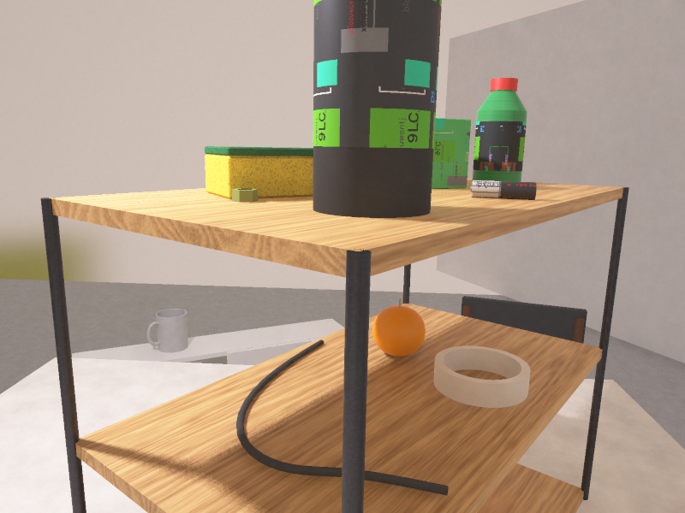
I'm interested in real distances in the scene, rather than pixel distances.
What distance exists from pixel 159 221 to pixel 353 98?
12.7cm

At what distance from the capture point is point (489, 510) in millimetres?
628

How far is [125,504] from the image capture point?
64.5 cm

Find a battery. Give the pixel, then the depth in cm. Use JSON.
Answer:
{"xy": [503, 190], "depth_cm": 42.2}

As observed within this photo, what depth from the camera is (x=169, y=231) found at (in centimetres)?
28.6

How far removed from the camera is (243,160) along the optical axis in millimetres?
383

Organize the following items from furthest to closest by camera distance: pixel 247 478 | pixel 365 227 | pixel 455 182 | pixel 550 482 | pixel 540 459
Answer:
1. pixel 540 459
2. pixel 550 482
3. pixel 455 182
4. pixel 247 478
5. pixel 365 227

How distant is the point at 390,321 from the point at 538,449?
38.3 cm

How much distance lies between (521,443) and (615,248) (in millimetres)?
293

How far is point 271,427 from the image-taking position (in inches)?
17.37

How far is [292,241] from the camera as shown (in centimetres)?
22.8

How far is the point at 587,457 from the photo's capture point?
0.657 m

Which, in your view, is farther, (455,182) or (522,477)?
(522,477)

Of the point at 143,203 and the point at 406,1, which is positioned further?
the point at 143,203

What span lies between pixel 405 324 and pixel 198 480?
0.276 metres

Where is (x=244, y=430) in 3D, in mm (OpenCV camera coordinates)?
(-80, 142, 427)

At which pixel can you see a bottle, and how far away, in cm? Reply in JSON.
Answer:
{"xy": [500, 133], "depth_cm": 58.7}

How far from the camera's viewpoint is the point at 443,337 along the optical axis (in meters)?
0.656

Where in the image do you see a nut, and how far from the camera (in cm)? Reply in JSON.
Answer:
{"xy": [244, 195], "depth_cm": 37.0}

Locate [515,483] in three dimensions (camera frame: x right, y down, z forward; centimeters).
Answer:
(22.6, 29.6, 68.0)

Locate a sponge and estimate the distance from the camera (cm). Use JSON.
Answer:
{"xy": [259, 171], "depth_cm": 39.1}
